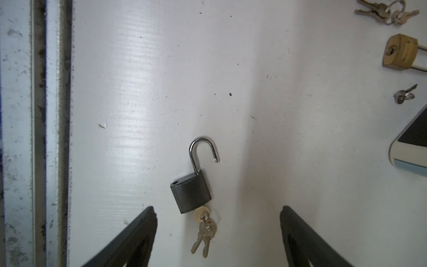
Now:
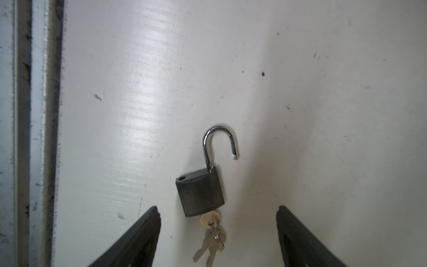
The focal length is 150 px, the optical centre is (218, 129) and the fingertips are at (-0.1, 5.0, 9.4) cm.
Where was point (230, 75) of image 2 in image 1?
[205, 98]
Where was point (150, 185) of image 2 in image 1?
[149, 192]
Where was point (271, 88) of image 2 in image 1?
[238, 104]
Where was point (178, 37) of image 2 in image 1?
[162, 74]
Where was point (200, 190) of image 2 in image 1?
[191, 189]
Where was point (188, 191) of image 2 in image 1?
[181, 191]
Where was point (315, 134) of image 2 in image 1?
[277, 135]
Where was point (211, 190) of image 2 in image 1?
[199, 189]
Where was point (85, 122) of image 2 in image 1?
[92, 147]
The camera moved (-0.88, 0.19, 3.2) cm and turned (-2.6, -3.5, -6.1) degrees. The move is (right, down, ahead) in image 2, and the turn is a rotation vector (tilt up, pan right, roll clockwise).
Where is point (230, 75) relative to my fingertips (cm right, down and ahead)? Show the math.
Match in image 1: (205, 98)
Lens distortion: small
Corrected for the turn = (205, 98) rotated by (2.6, 3.5, 6.1) degrees = (218, 90)
Disparity in y = 90 - 75 = 15 px
Pixels from centre = 90 - 129 = -39 px
Depth = (focal length · move down - pixels from centre · move ahead) / disparity = (150 · 0.19 - (-39) · 3.2) / 15 = (28.5 - (-124.8)) / 15 = 153.3 / 15 = 10.2 cm
Right of the camera ≈ 0.8 cm
Down from the camera ≈ -3.5 cm
From the fingertips = (right, down, depth) - fingertips = (0.8, -3.5, 10.2) - (-0.1, 5.0, 9.4) = (0.9, -8.5, 0.8) cm
Would closing now pinch that exact spot? no
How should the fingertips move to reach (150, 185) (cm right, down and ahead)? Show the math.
Match in image 1: (149, 192)
Lens distortion: small
Corrected for the turn = (149, 192) rotated by (2.6, 3.5, 6.1) degrees = (155, 176)
Disparity in y = 176 - 185 = -9 px, too small to triangulate
Depth by eye ≈ 11.9 cm
Right of the camera ≈ -5.5 cm
Down from the camera ≈ 4.2 cm
From the fingertips = (right, down, depth) - fingertips = (-5.5, 4.2, 11.9) - (-0.1, 5.0, 9.4) = (-5.4, -0.8, 2.5) cm
Would closing now pinch that exact spot? no
